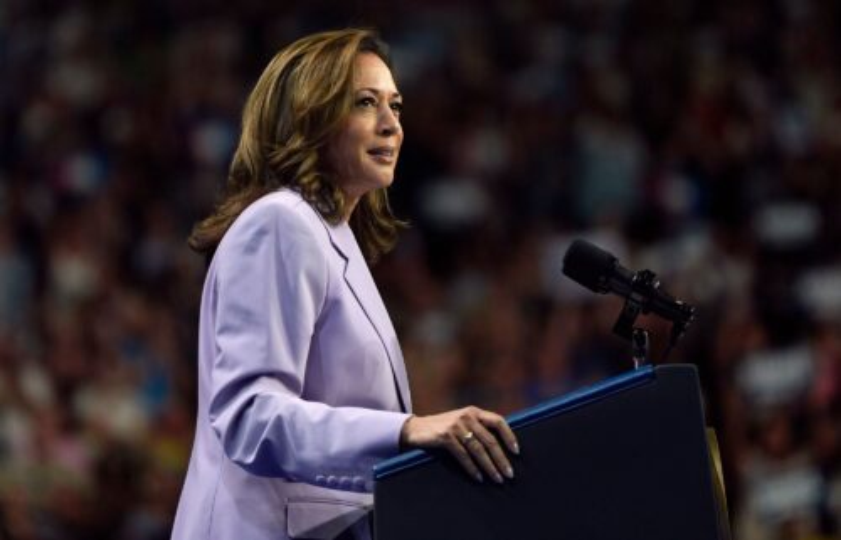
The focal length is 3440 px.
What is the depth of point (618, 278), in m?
4.54
